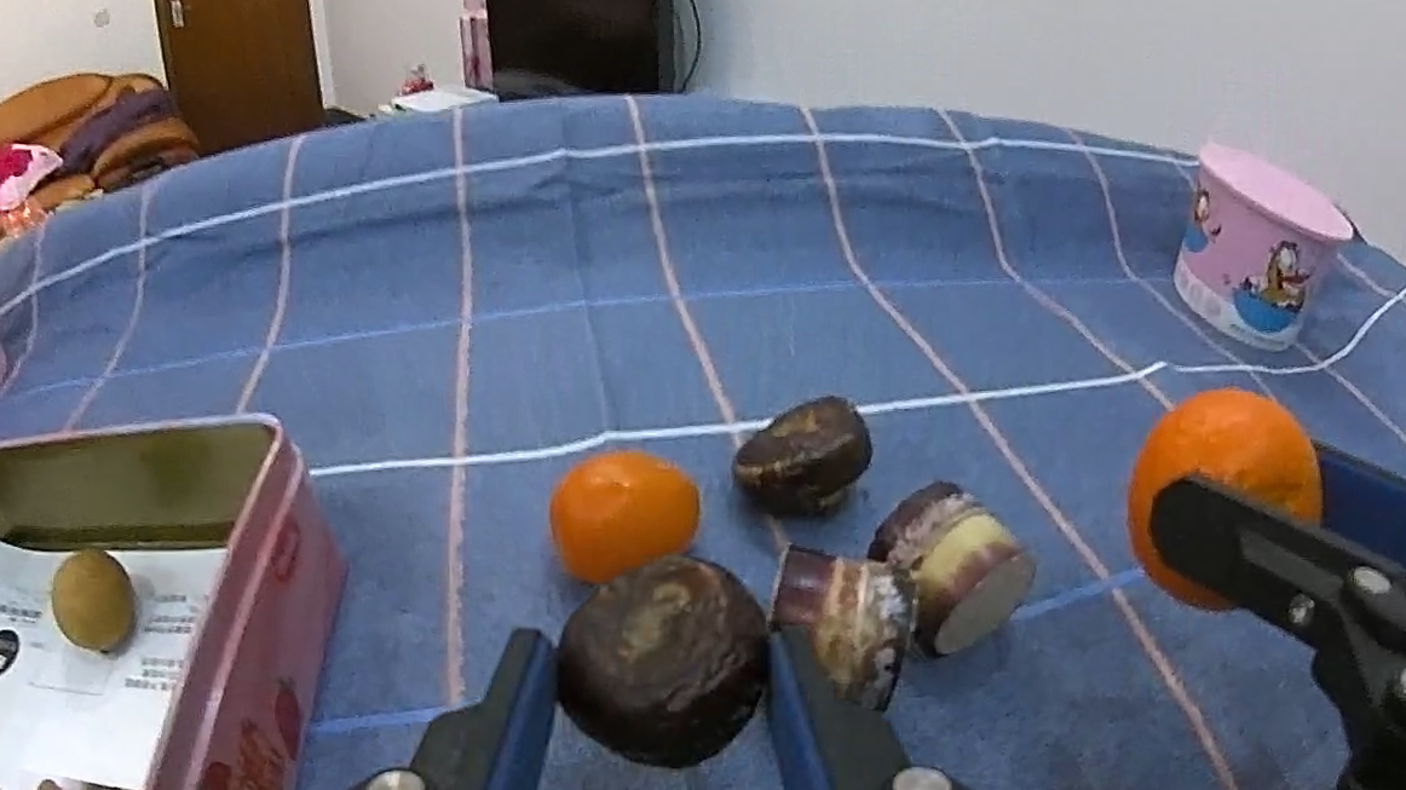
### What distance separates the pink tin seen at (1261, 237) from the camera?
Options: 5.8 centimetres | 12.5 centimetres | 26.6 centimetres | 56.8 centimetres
26.6 centimetres

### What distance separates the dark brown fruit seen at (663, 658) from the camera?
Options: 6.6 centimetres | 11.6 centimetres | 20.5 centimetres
11.6 centimetres

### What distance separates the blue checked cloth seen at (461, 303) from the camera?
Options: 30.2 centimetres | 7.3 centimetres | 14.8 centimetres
30.2 centimetres

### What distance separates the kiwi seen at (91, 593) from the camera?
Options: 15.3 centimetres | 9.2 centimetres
15.3 centimetres

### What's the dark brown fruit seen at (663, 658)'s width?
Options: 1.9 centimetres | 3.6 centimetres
3.6 centimetres

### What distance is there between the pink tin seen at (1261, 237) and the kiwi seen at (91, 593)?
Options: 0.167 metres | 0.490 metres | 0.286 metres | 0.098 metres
0.490 metres

